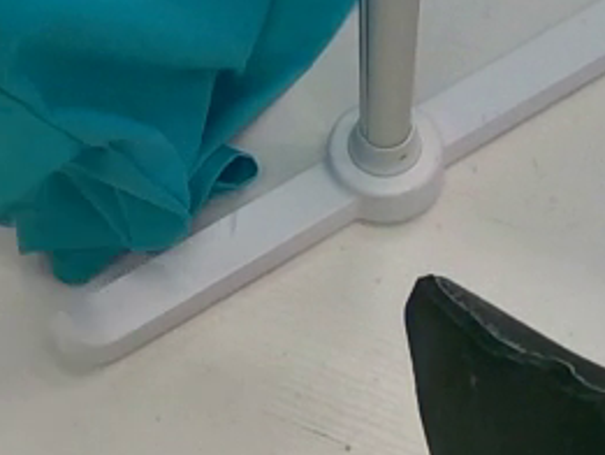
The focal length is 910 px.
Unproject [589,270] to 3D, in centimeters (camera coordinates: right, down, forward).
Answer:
(13.8, 2.1, 46.3)

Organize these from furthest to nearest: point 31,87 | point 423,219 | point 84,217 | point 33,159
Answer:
1. point 423,219
2. point 84,217
3. point 33,159
4. point 31,87

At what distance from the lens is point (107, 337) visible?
42.9 cm

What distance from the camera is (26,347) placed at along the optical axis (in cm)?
45.0

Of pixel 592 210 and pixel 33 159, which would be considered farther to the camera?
pixel 592 210

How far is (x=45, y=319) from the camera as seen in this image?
45.6cm

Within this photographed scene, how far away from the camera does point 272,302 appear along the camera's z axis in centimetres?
45.8

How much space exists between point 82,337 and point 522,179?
0.777ft

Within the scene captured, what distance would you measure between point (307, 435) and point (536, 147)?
7.54 inches

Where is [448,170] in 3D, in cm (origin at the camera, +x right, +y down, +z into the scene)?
(7.4, -3.0, 48.6)

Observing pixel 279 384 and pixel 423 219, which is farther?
pixel 423 219

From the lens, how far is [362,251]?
0.468 meters

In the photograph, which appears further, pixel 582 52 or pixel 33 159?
pixel 582 52

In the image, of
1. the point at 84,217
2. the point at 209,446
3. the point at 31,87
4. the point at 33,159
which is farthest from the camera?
the point at 209,446

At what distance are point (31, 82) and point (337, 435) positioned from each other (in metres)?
0.230

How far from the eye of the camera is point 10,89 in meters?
0.277

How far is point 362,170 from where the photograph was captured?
17.85 inches

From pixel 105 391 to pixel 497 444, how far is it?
0.353 metres

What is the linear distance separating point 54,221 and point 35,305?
0.259ft

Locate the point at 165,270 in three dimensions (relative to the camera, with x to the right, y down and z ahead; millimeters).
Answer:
(-68, 21, 445)

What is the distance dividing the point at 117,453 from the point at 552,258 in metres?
0.233

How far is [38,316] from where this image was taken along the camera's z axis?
45.6 centimetres

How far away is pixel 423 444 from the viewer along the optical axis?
0.431 meters
